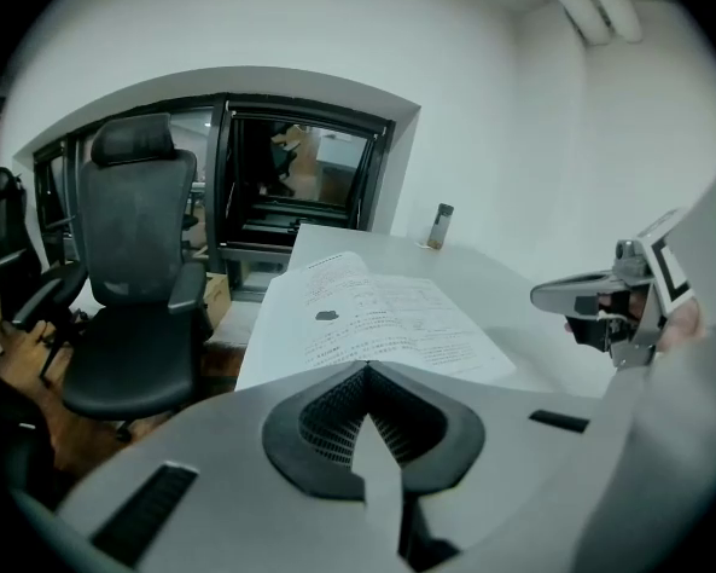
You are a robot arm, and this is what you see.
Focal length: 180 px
> which is deeper the surface at (x=326, y=216) or the surface at (x=207, y=266)
Reply in plain English.
The surface at (x=326, y=216) is further.
> The surface at (x=325, y=229) is less than 1000 mm from camera, true?
yes
> In the actual world, the surface at (x=228, y=172) is how far from the surface at (x=521, y=341)? Reply in plain English.
The distance is about 1419 mm.
> What is the depth value of the surface at (x=228, y=172)? Reply in plain English.
Estimated at 830 mm.
> Find the distance between the surface at (x=428, y=212) and the camera. Reply in plain English.
Roughly 820 mm from the viewpoint.
> Checking: how far is the surface at (x=294, y=131) from my camera right now? Reply in plain English.
The depth is 1164 mm.
> distance camera the surface at (x=521, y=341)
Reply in plain English.
It's roughly 253 mm from the lens.
> how far is it the surface at (x=294, y=131) to the surface at (x=326, y=216)
Reply in plain English.
787 mm or so.
